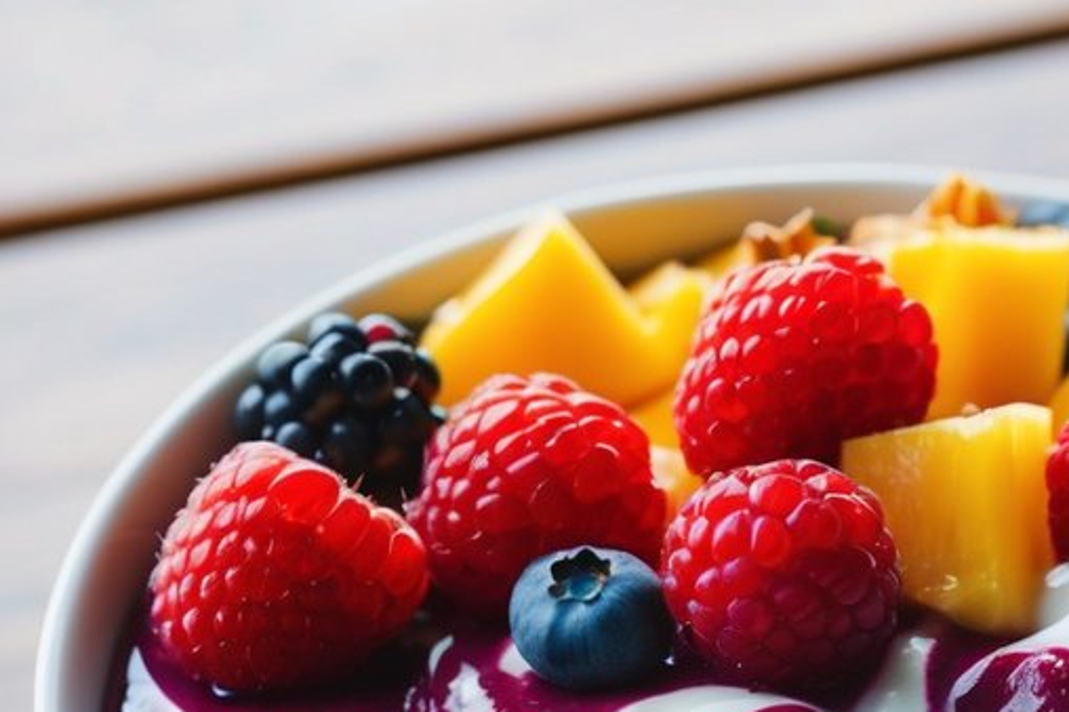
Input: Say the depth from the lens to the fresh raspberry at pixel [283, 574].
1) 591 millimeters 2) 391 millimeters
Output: 2
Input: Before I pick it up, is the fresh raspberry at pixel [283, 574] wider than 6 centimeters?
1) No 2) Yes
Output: 1
